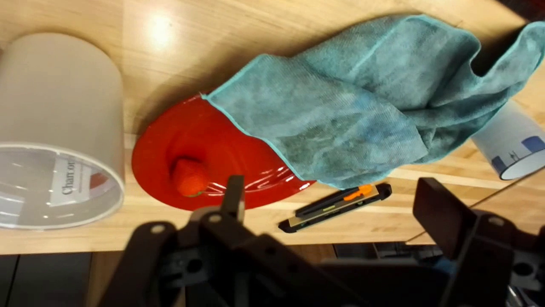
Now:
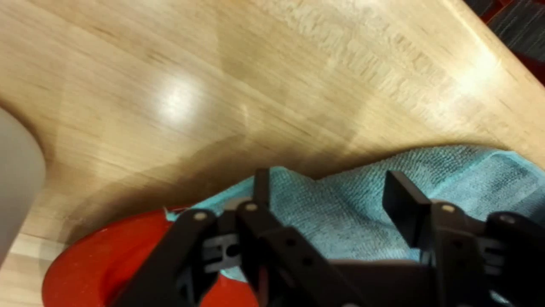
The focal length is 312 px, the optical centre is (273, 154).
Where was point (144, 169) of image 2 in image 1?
[179, 71]
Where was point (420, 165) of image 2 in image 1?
[358, 36]
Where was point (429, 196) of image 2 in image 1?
[367, 56]
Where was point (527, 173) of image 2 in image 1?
[437, 28]
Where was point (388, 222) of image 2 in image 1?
[341, 77]
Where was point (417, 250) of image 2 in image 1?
[365, 92]
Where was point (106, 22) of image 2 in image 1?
out of view
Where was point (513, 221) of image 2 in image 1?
on the gripper
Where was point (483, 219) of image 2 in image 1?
[417, 69]
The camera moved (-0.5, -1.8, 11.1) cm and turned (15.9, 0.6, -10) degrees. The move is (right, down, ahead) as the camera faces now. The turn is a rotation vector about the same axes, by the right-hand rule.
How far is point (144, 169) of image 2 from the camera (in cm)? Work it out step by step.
Match in image 1: (179, 71)
Lens distortion: small
Corrected for the turn = (179, 71) rotated by (-15.9, -0.6, 10) degrees = (187, 144)
Disparity in x = 187 - 144 = 43 px
Pixels from centre = 187 - 273 = -86 px
Depth = (focal length × move right - pixels from centre × move ahead) / disparity = (312 × (-0.5) - (-86) × 11.1) / 43 = (-156 - (-954.6)) / 43 = 798.6 / 43 = 18.6 cm
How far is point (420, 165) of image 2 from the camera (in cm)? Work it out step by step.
Match in image 1: (358, 36)
Lens distortion: small
Corrected for the turn = (358, 36) rotated by (-15.9, -0.6, 10) degrees = (361, 142)
Disparity in x = 361 - 420 = -59 px
Pixels from centre = 361 - 273 = 88 px
Depth = (focal length × move right - pixels from centre × move ahead) / disparity = (312 × (-0.5) - 88 × 11.1) / (-59) = (-156 - 976.8) / (-59) = -1132.8 / (-59) = 19.2 cm
